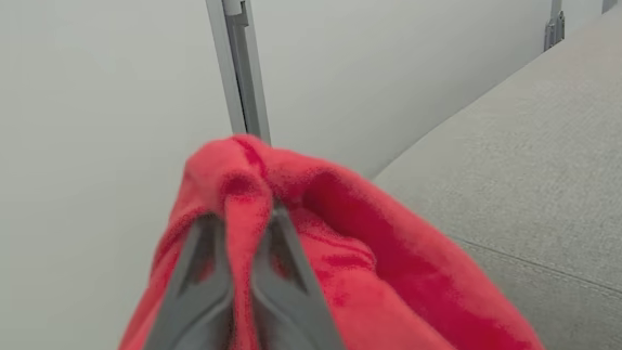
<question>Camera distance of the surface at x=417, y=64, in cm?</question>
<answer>About 105.6 centimeters</answer>
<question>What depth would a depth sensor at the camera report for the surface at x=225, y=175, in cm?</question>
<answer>About 9.0 centimeters</answer>
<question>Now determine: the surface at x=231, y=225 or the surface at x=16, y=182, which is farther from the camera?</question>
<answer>The surface at x=16, y=182</answer>
